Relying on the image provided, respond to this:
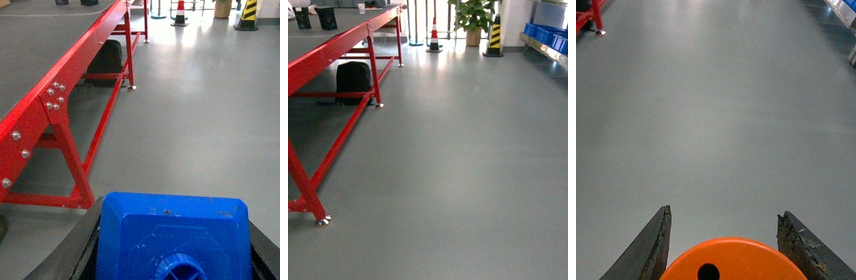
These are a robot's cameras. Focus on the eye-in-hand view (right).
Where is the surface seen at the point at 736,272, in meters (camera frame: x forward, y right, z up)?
(0.065, 0.005, -0.034)

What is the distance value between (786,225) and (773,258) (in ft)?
0.123

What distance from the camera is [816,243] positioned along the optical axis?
0.078 meters

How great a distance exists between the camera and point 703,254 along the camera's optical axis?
0.218ft

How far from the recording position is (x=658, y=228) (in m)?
0.084

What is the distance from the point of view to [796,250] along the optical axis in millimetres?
70

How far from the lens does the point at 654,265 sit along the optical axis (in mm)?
60

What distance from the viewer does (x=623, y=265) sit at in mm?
67

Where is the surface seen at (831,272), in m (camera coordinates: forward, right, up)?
(0.066, 0.029, -0.034)

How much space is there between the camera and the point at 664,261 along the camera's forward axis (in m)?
0.060

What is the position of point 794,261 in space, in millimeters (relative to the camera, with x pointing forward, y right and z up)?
(70, 21, -33)

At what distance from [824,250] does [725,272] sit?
30mm

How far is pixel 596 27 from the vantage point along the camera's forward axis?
203.9cm

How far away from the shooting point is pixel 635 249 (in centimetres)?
7.3
